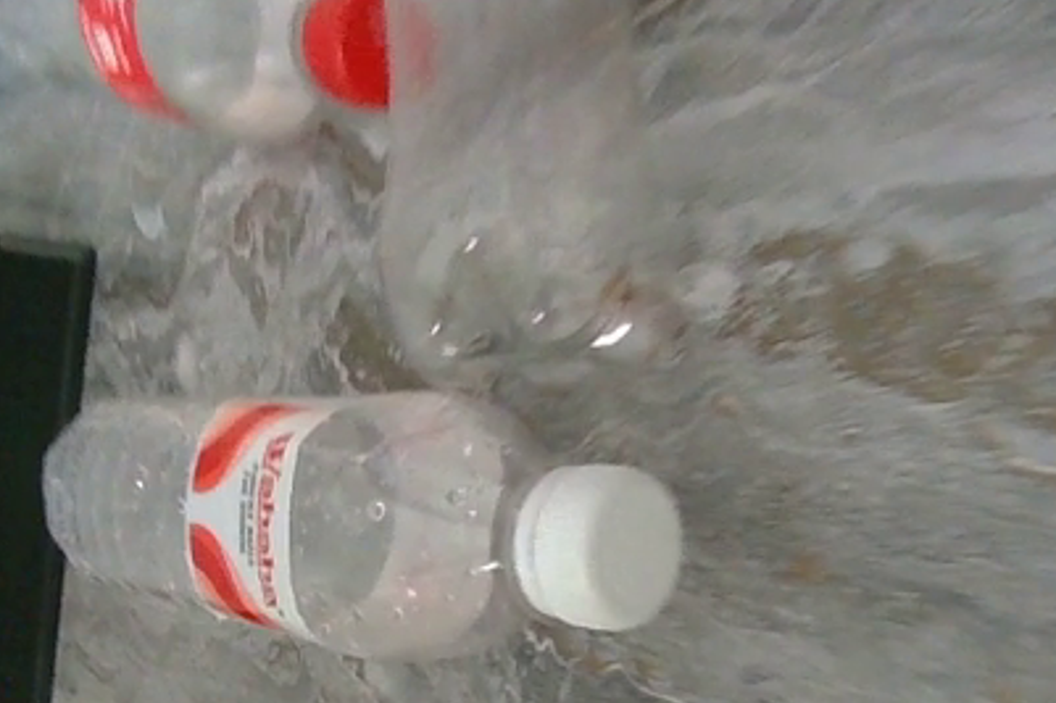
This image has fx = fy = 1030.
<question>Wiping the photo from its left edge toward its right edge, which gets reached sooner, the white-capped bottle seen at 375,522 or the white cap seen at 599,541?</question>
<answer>The white-capped bottle.</answer>
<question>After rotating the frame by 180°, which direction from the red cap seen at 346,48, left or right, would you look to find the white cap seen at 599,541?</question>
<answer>Left.</answer>
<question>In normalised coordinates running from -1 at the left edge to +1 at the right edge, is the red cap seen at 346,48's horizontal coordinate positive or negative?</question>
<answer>Negative.</answer>
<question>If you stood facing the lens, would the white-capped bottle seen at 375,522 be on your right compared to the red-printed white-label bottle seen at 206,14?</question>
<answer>No.</answer>
